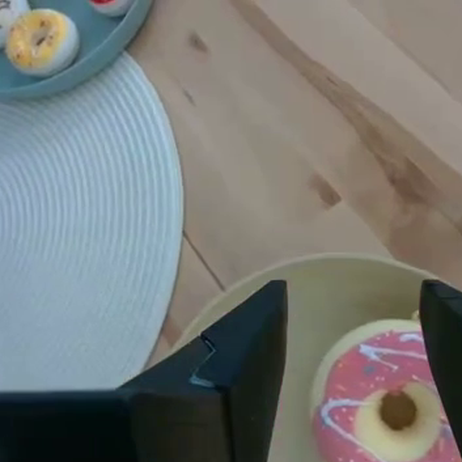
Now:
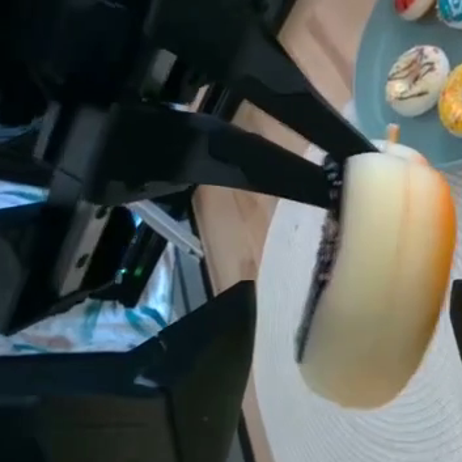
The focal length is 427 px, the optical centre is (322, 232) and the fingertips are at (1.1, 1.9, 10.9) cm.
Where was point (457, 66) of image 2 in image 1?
[30, 11]
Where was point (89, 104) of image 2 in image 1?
out of view
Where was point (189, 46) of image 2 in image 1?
out of view
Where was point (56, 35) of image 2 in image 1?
out of view
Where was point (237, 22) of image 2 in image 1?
out of view
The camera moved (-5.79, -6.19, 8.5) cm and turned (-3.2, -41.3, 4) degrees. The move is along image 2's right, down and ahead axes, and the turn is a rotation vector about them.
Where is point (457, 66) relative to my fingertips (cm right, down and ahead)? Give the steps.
In image 1: (30, 11)
Lens distortion: small
Without the rotation = (30, 11) rotated by (3.2, 41.3, -4) degrees = (359, 31)
Shift in x = 359 - 457 = -98 px
Pixels from centre = 359 - 322 = 37 px
Depth = (focal length · move right - pixels from centre · move ahead) / shift = (427 · (-5.79) - 37 · 8.5) / (-98) = (-2472.33 - 314.5) / (-98) = -2786.83 / (-98) = 28.4 cm
Right of the camera ≈ 9.0 cm
Down from the camera ≈ -11.2 cm
From the fingertips = (right, down, depth) - fingertips = (9.0, -11.2, 28.4) - (1.1, 1.9, 10.9) = (7.9, -13.1, 17.5) cm
If I closed now, would that point be between the fingertips? no
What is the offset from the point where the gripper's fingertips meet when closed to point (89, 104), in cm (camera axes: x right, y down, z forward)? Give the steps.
In image 1: out of view, so can't triangulate
Estimated depth ≈ 11.3 cm
Right of the camera = (x - centre x) · depth / focal length = (89 - 322) · 11.3 / 427 = -6.2 cm
Down from the camera = (y - centre y) · depth / focal length = (104 - 232) · 11.3 / 427 = -3.4 cm
From the fingertips = (right, down, depth) - fingertips = (-6.2, -3.4, 11.3) - (1.1, 1.9, 10.9) = (-7.3, -5.3, 0.4) cm
If I closed now, would that point be between the fingertips? no
